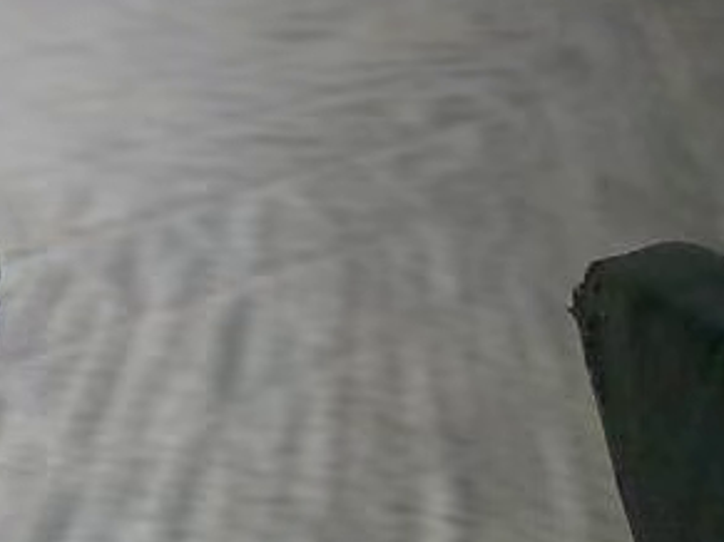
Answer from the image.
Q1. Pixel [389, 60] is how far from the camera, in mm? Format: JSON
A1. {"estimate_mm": 996}

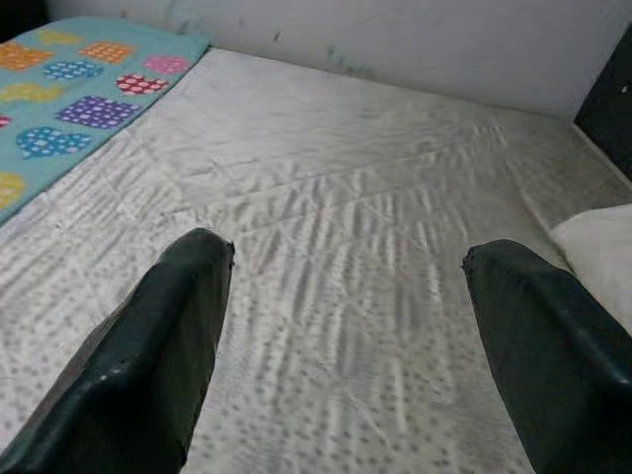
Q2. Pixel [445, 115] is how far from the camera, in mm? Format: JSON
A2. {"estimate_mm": 1171}

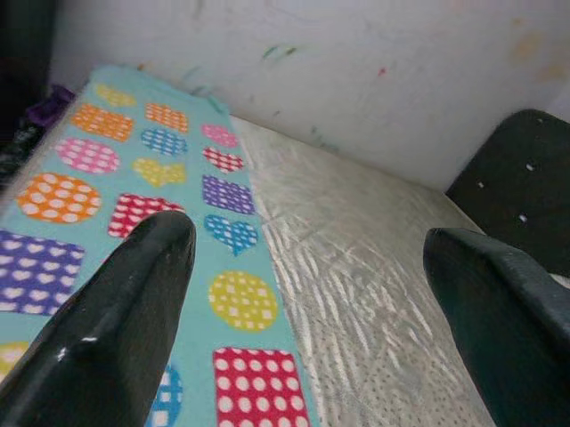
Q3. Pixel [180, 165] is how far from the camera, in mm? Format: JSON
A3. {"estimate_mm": 888}

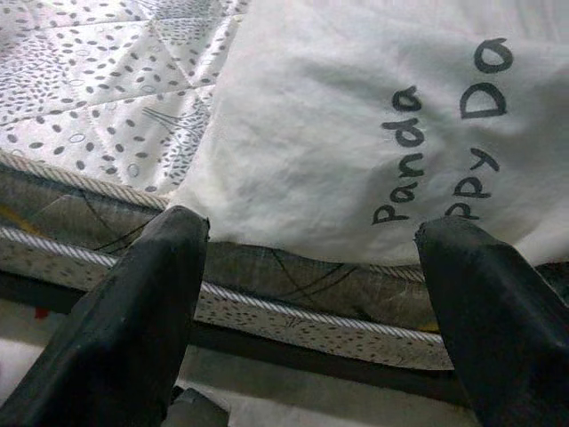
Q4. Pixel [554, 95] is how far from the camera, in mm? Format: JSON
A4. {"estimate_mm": 174}

